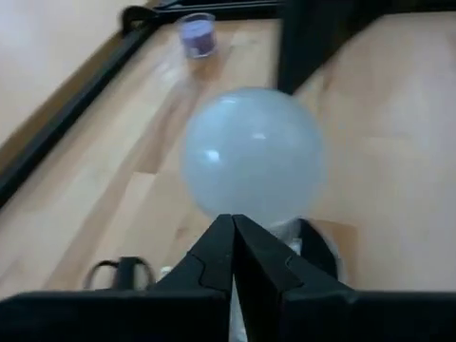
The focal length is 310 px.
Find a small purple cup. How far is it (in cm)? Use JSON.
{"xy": [199, 34], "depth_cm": 42.0}
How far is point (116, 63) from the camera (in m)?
0.453
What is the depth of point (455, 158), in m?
0.253
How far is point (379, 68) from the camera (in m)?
0.348
